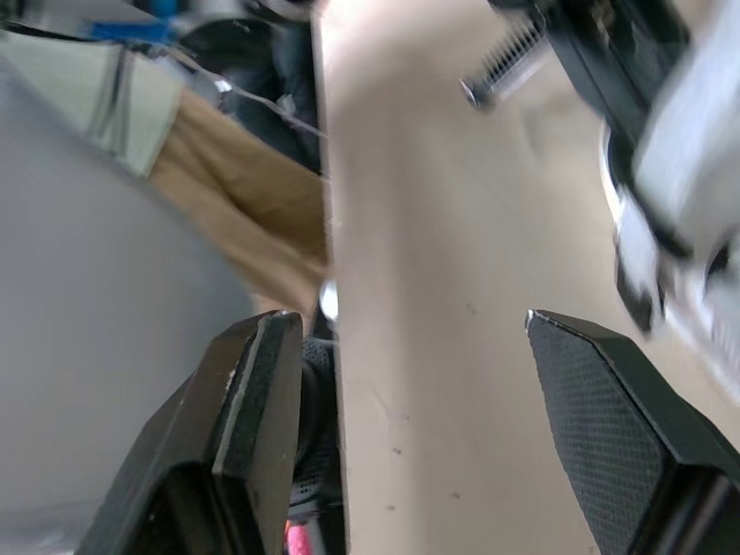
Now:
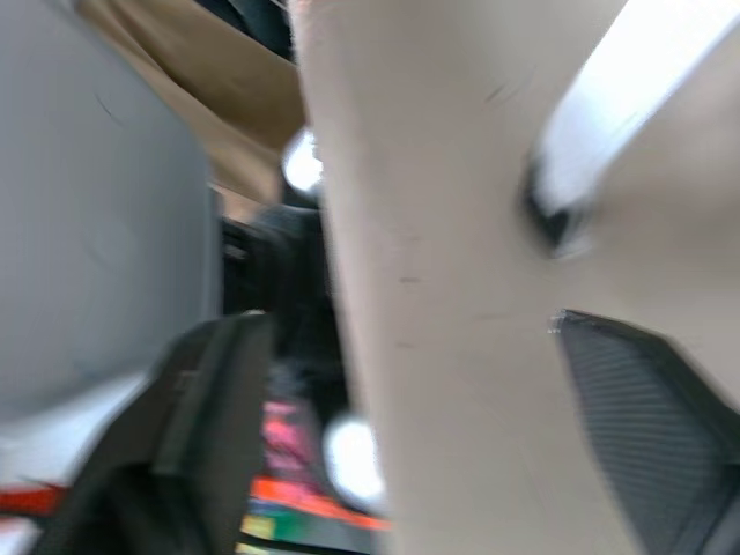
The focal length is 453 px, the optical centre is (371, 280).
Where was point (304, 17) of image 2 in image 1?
[331, 210]
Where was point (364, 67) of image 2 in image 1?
[373, 261]
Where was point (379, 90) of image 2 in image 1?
[384, 283]
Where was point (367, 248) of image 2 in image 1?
[369, 418]
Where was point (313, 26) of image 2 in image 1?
[338, 218]
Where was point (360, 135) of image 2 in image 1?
[368, 319]
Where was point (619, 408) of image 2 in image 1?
on the gripper
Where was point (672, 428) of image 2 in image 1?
on the gripper
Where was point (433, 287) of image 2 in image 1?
[416, 461]
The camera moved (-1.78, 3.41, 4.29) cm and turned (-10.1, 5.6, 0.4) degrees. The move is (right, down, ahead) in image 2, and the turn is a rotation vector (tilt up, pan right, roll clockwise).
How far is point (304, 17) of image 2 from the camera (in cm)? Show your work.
Same point in image 1: (331, 210)
Lens distortion: small
Without the rotation = (331, 210) rotated by (10.1, -5.6, -0.4) degrees = (282, 124)
Disparity in y = 124 - 17 = 107 px
Pixels from centre = 124 - 280 = -156 px
Depth = (focal length · move down - pixels from centre · move ahead) / disparity = (453 · 3.41 - (-156) · 4.29) / 107 = (1544.73 - (-669.24)) / 107 = 2213.97 / 107 = 20.7 cm
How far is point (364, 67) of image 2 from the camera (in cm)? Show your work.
Same point in image 1: (373, 261)
Lens distortion: small
Without the rotation = (373, 261) rotated by (10.1, -5.6, -0.4) degrees = (328, 179)
Disparity in y = 179 - 67 = 112 px
Pixels from centre = 179 - 280 = -101 px
Depth = (focal length · move down - pixels from centre · move ahead) / disparity = (453 · 3.41 - (-101) · 4.29) / 112 = (1544.73 - (-433.29)) / 112 = 1978.02 / 112 = 17.7 cm
